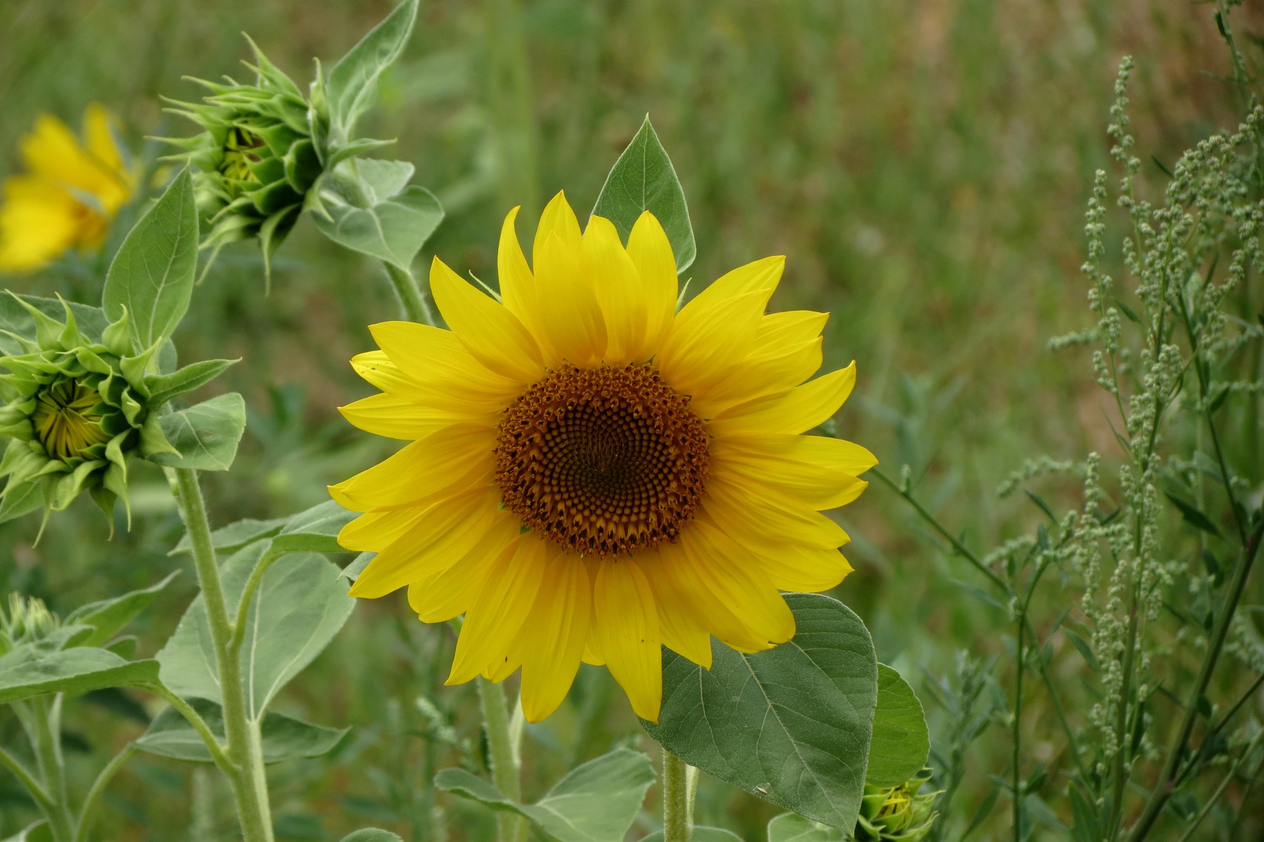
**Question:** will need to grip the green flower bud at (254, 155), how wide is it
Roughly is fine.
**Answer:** 58 mm.

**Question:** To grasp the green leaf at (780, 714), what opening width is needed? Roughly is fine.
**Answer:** 62 mm.

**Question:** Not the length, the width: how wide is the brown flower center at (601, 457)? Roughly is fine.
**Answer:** 61 mm.

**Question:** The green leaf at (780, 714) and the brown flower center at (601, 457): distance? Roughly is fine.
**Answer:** 97 mm.

